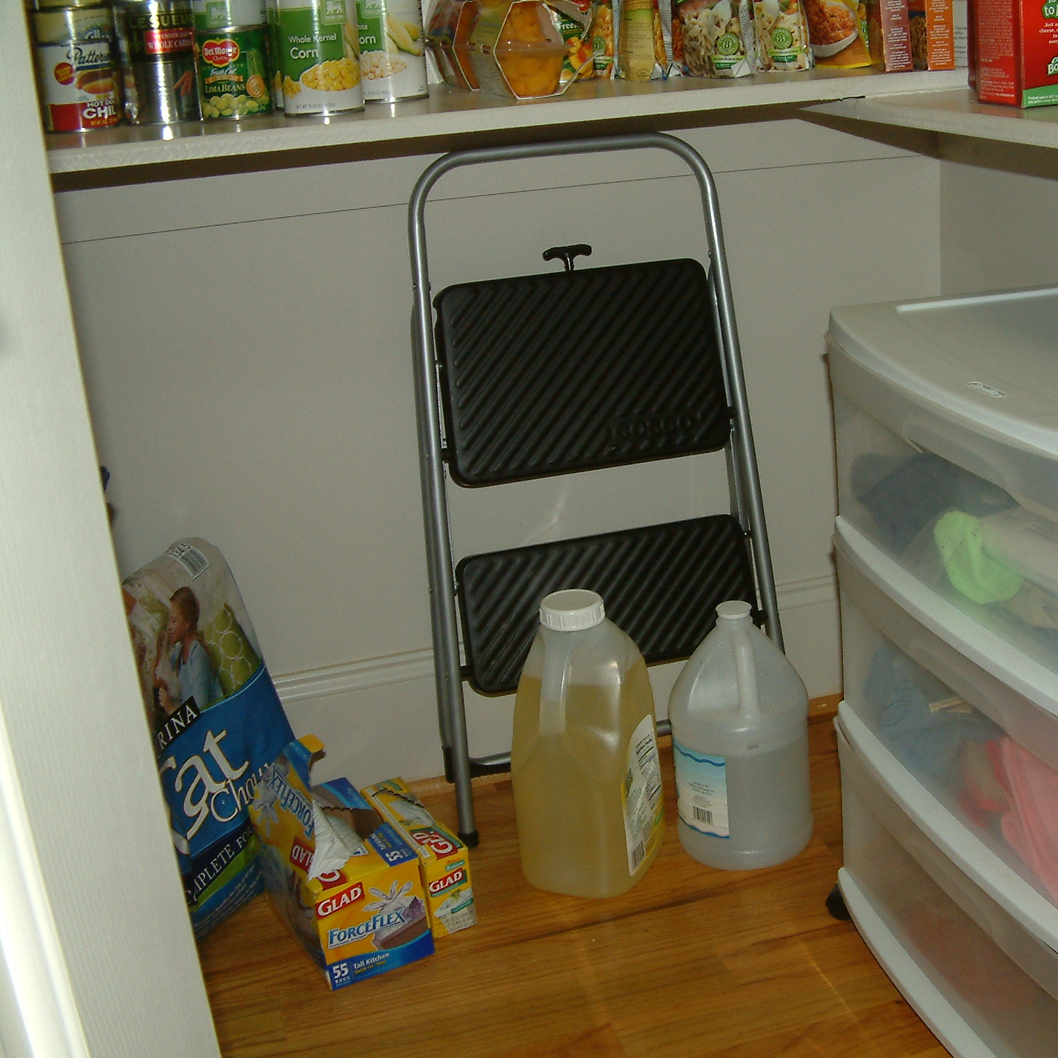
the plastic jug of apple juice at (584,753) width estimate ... 0.15 m
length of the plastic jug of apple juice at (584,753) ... 0.32 m
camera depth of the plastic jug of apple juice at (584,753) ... 2.05 m
